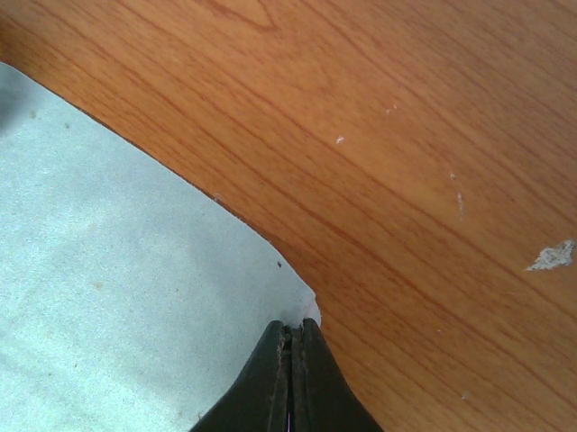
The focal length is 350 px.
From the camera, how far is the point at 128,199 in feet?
0.33

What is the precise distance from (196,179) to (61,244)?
45 mm

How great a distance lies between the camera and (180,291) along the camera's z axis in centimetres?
10.0

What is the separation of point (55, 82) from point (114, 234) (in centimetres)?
5.0

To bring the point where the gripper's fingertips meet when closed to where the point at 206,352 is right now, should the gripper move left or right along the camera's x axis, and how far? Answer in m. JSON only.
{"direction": "left", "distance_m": 0.025}

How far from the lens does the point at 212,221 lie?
0.10 m

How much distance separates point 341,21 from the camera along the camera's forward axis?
0.322 ft

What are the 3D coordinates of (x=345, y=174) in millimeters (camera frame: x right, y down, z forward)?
(16, -11, 98)

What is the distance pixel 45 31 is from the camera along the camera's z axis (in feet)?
0.35

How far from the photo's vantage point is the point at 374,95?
97mm

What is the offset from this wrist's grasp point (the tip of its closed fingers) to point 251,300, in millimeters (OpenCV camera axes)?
(-12, -9, 3)

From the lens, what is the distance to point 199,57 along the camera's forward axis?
0.10 meters

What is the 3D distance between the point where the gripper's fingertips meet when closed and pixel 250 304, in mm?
14

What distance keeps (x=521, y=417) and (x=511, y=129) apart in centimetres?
7.7

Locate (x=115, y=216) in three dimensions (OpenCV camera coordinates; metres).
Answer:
(-0.050, 0.001, 0.102)

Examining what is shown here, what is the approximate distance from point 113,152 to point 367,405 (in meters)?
0.10

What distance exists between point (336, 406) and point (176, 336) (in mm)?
60

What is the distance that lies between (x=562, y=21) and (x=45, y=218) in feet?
0.51

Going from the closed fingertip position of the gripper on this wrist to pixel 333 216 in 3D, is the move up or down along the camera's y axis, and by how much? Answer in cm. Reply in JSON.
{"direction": "up", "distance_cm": 3.2}

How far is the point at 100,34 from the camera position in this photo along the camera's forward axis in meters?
0.10

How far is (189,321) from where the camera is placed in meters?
0.10

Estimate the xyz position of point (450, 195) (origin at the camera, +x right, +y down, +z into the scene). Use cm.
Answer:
(4.4, -0.5, 9.5)
